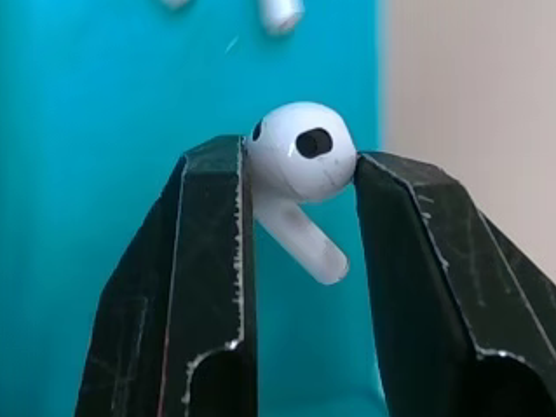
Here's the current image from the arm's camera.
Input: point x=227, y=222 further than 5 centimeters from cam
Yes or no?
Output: Yes
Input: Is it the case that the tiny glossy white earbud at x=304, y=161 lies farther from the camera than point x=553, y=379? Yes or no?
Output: Yes
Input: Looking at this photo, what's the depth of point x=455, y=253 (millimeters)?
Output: 72
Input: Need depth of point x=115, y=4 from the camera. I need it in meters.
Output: 0.129
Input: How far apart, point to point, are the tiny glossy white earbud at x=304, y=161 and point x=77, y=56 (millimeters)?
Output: 56
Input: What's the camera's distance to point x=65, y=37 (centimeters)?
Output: 12.8
